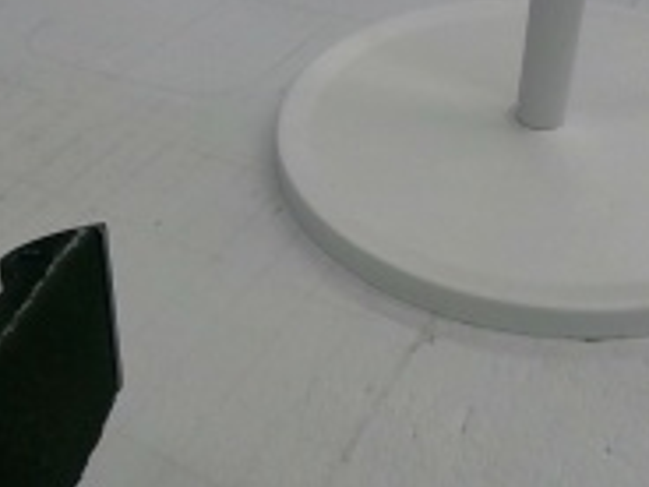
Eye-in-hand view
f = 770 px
The distance from point (72, 467) to the stand at (555, 149) is 9.4 inches.
The estimated distance from point (544, 121) to point (633, 347) is 4.0 inches.
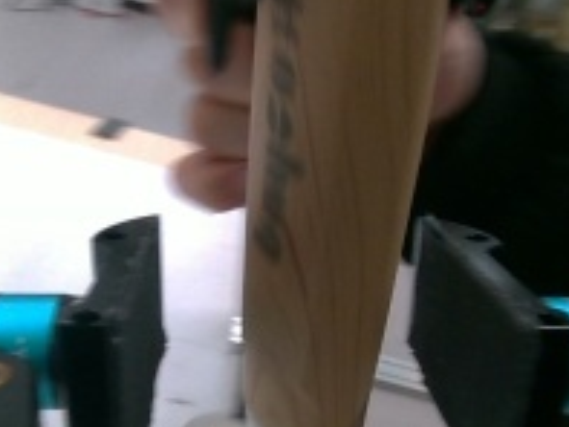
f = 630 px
The distance from point (50, 12) to point (244, 96) is 120.0 inches.
The estimated distance from point (480, 145) to point (200, 44) is 4.5 inches.
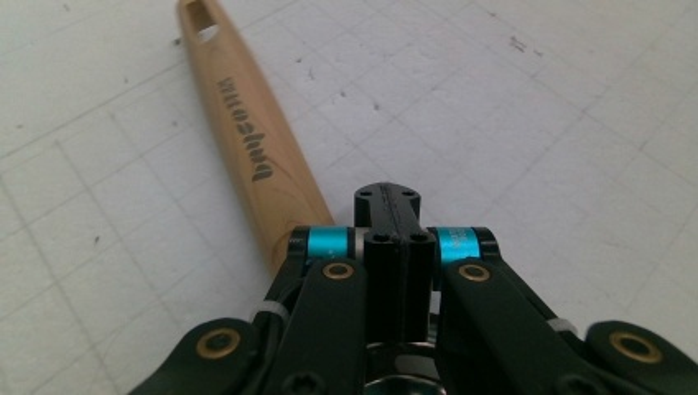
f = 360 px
The distance from the tapered wooden handle at (247, 140) to point (474, 30) is 4.7 inches.
The estimated distance from point (611, 265) to point (9, 262) is 7.4 inches.
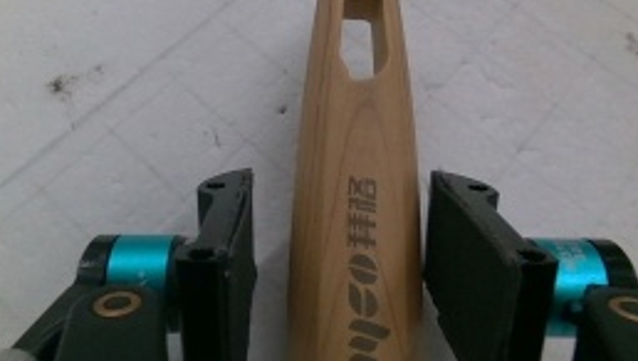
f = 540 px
The distance from the white worktop at (13, 43) to point (35, 228) is 1.9 inches.
The estimated distance from point (92, 11) to the wooden handle at (354, 253) is 3.7 inches.
